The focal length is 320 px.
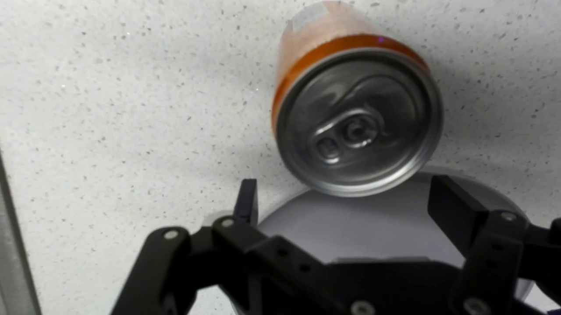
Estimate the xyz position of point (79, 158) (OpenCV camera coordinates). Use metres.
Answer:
(-0.150, 0.004, 0.234)

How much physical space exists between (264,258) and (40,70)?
0.662ft

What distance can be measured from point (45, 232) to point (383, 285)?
301mm

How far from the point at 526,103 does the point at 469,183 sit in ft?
0.206

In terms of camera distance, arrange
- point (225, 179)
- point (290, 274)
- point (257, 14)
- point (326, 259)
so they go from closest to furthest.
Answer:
point (290, 274) → point (257, 14) → point (225, 179) → point (326, 259)

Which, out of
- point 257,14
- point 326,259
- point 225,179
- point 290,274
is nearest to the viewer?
point 290,274

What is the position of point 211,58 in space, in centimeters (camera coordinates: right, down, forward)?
(-4.4, -5.8, 19.5)

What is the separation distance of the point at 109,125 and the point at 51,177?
73 mm

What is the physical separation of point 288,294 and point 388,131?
5.9 cm

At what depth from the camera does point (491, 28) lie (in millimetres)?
184

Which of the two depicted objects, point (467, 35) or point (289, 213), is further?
point (289, 213)

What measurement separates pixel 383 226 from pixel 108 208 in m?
0.224

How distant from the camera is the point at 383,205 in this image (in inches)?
9.83

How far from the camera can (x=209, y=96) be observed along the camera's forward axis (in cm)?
20.8

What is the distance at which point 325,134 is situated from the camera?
4.12 inches

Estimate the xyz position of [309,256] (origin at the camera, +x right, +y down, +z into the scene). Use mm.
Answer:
(7, 28, 88)

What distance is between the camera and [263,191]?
24.8cm

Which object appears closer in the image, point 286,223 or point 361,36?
point 361,36

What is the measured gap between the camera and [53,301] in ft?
1.065

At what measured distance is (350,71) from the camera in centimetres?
9.5

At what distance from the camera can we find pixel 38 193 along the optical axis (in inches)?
9.92

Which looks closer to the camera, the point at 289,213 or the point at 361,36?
the point at 361,36

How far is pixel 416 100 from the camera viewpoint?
3.94 inches
